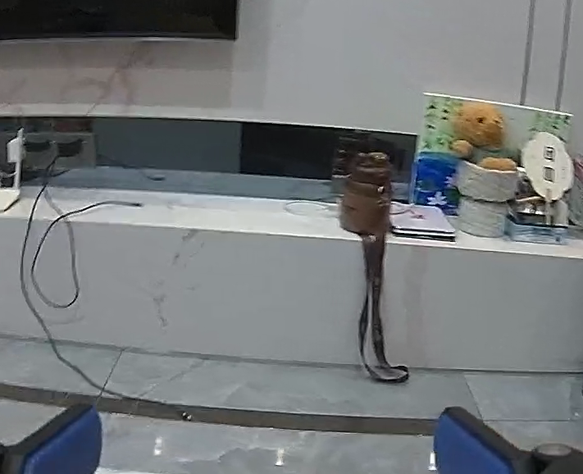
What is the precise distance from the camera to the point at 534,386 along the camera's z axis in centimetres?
131.8

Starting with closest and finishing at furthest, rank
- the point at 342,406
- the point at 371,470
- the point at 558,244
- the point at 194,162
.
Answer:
the point at 371,470 → the point at 342,406 → the point at 558,244 → the point at 194,162

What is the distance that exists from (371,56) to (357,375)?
728mm

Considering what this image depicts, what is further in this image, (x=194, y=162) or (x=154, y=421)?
(x=194, y=162)

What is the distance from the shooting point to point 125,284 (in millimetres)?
1299

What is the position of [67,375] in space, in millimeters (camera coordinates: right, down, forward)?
(-478, 292, 1235)

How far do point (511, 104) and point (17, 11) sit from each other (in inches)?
46.71

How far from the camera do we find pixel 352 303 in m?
1.31

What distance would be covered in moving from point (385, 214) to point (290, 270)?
0.23 m

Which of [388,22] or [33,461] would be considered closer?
[33,461]

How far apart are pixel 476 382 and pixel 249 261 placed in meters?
0.58

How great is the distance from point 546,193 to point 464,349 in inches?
16.49

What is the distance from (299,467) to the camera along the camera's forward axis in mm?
1027

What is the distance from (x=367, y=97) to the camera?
1.43 m

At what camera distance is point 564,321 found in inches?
51.99

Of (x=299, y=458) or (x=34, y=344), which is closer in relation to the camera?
(x=299, y=458)

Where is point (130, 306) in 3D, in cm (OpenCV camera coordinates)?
(-35.1, 15.0, 131.4)

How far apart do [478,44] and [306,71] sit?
1.374 feet

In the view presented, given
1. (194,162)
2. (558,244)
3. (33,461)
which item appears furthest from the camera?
(194,162)

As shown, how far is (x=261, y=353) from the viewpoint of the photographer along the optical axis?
4.417ft

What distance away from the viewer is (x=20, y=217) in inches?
49.40

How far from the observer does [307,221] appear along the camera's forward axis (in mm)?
1353

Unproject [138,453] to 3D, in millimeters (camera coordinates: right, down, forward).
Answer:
(-270, 382, 1025)
